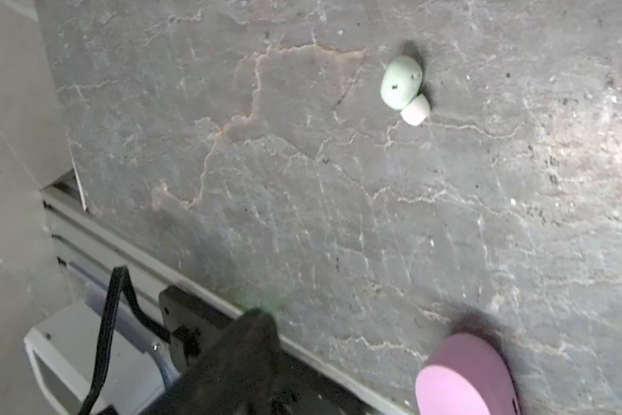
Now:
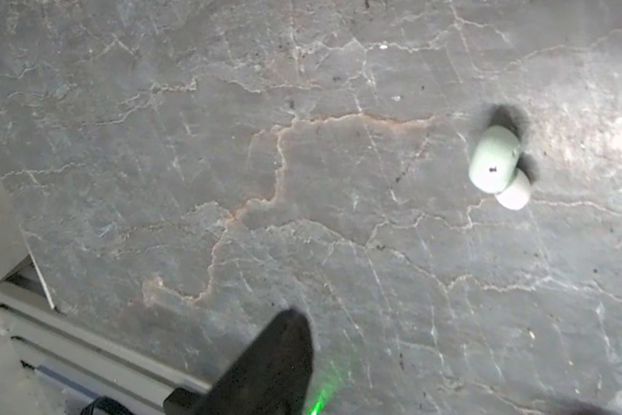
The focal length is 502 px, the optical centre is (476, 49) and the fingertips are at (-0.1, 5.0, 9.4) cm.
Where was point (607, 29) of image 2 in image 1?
out of view
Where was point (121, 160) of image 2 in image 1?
[144, 79]
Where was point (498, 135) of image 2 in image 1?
[403, 62]
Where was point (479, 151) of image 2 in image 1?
[387, 73]
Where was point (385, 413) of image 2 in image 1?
[324, 313]
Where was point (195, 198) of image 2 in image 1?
[194, 114]
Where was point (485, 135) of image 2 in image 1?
[394, 61]
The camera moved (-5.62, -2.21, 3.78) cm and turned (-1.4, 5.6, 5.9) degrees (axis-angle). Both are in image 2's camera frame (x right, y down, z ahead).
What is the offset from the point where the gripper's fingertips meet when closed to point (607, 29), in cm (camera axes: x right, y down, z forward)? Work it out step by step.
Match in image 1: out of view, so can't triangulate
Depth: about 14.7 cm
Right of the camera = (x - centre x) * depth / focal length = (607 - 476) * 14.7 / 502 = 3.8 cm
Down from the camera = (y - centre y) * depth / focal length = (29 - 49) * 14.7 / 502 = -0.6 cm
Offset = (right, down, depth) - fingertips = (3.8, -0.6, 14.7) - (-0.1, 5.0, 9.4) = (3.9, -5.6, 5.3) cm
Between the fingers? no
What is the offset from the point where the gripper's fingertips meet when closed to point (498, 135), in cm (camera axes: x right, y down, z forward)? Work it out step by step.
Match in image 1: (403, 62)
Lens distortion: small
Without the rotation = (403, 62) rotated by (1.4, -5.6, -5.9) degrees = (353, 60)
Parallax in x = 353 - 498 = -145 px
Pixels from centre = 353 - 476 = -123 px
Depth = (focal length * move right - pixels from centre * move ahead) / parallax = (502 * (-5.62) - (-123) * 3.78) / (-145) = (-2821.24 - (-464.94)) / (-145) = -2356.3 / (-145) = 16.3 cm
Right of the camera: about 0.7 cm
Down from the camera: about 2.6 cm
Offset = (right, down, depth) - fingertips = (0.7, 2.6, 16.3) - (-0.1, 5.0, 9.4) = (0.8, -2.4, 6.9) cm
Between the fingers? no
